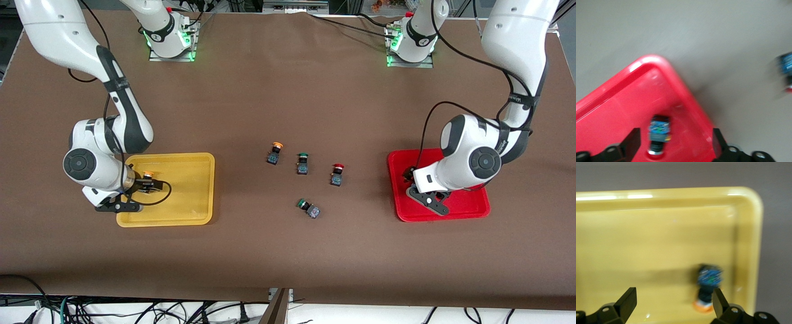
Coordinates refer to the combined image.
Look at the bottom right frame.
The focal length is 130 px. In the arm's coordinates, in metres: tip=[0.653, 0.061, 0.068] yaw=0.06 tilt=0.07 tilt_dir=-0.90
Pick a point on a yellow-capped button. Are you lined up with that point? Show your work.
Yellow-capped button: pixel (708, 287)
Going straight down, the gripper lands at: (676, 269)
Offset right in the image ≈ 0.053 m
Offset up in the image ≈ -0.022 m
Image right, in the arm's axes = (cos(yaw), sin(yaw)) = (cos(0.06), sin(0.06)) = (0.998, 0.060)
Image up, in the arm's axes = (-sin(yaw), cos(yaw)) = (-0.060, 0.998)
Move = offset right · image right + offset up · image up = 0.053 · (0.998, 0.060) + (-0.022) · (-0.060, 0.998) = (0.054, -0.019) m
Goal = tip + move = (0.653, 0.061) + (0.054, -0.019) = (0.707, 0.042) m
Length of the move = √(0.054² + (-0.019)²) = 0.057 m
Lined up (within 0.02 m)? 0.057 ≥ 0.02, so no
